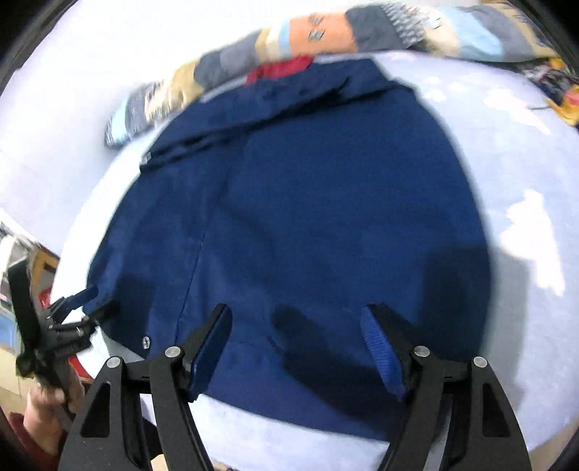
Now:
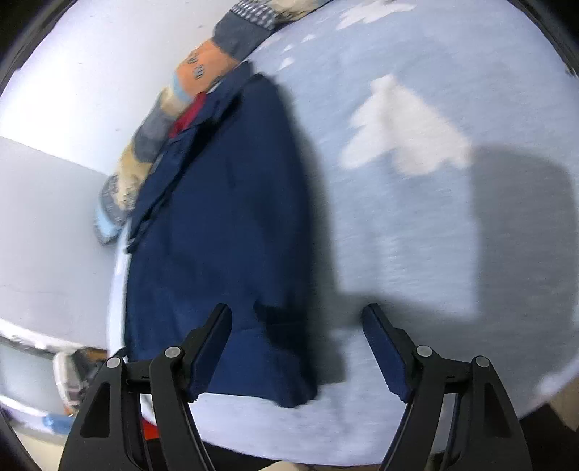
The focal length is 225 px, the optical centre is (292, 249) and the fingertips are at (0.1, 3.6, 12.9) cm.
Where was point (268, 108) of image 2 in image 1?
[426, 126]
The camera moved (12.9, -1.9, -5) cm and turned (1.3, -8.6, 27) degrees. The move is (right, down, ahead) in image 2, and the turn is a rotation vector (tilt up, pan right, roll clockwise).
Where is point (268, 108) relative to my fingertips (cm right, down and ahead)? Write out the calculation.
Match in image 1: (426, 126)
Lens distortion: too large to triangulate
Depth by eye ≈ 21.8 cm
Right of the camera ≈ -2.8 cm
Down from the camera ≈ -16.0 cm
From the fingertips = (right, down, depth) - fingertips = (-2.8, -16.0, 21.8) - (0.1, 3.6, 12.9) = (-2.9, -19.6, 8.9) cm
Between the fingers? no
